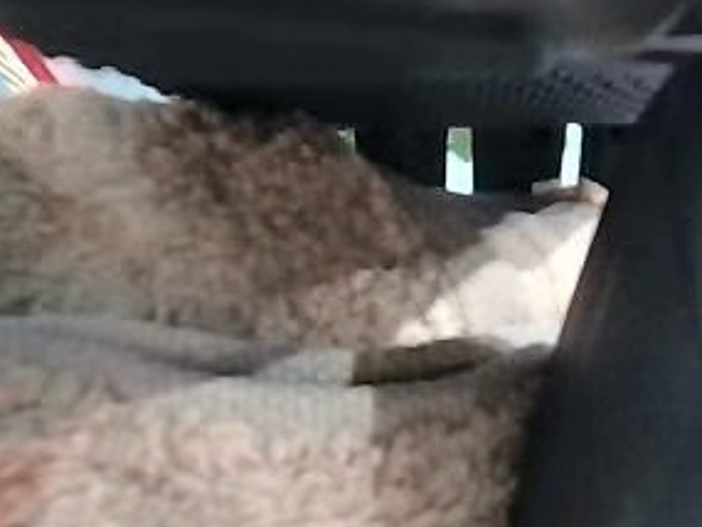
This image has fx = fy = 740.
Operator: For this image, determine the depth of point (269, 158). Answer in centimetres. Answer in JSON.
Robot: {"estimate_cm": 8.1}
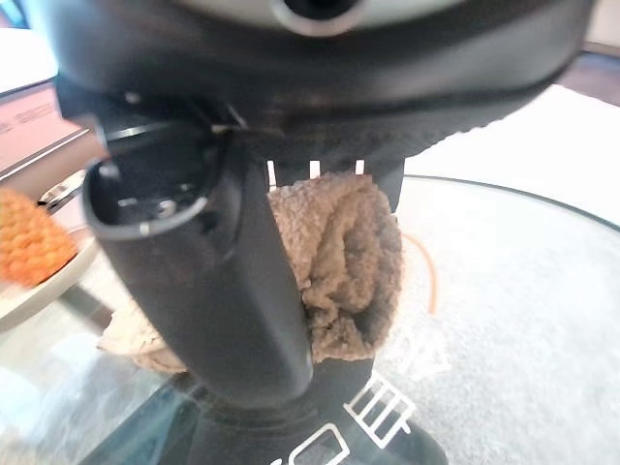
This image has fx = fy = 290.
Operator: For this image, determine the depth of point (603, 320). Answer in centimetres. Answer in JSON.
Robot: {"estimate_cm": 10.4}
